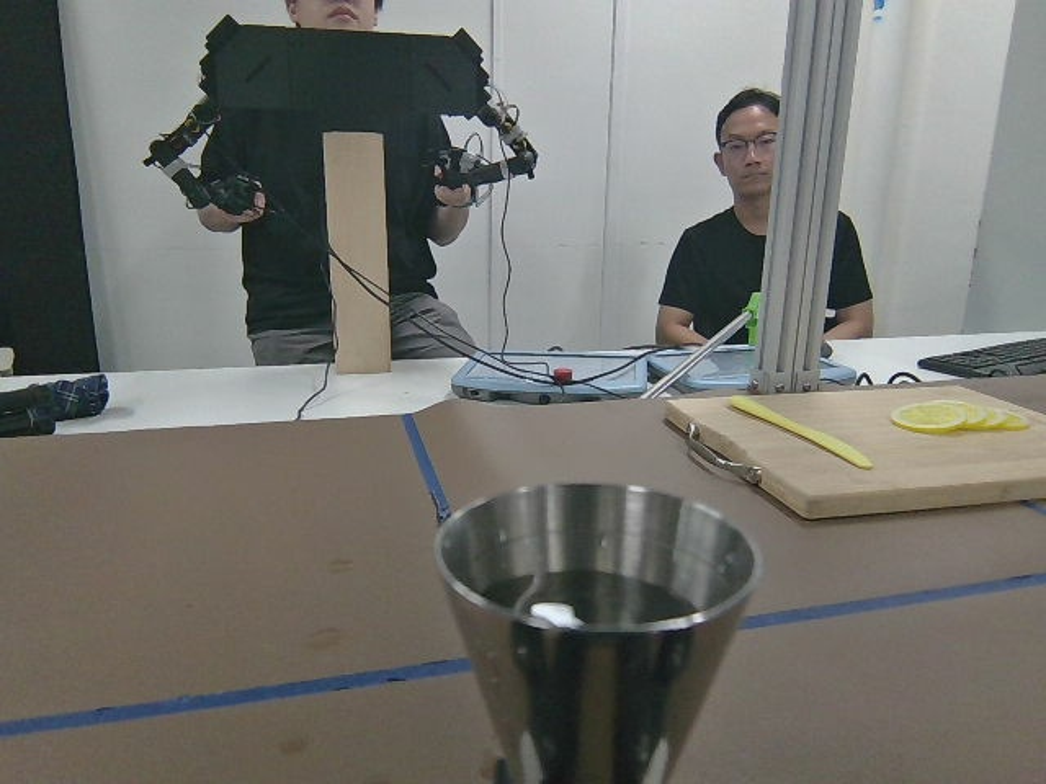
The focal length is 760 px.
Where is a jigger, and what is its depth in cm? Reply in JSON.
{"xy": [597, 595], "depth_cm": 13.7}
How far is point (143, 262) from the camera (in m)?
2.326
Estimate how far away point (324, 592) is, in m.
0.409
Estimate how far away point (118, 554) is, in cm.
44.8
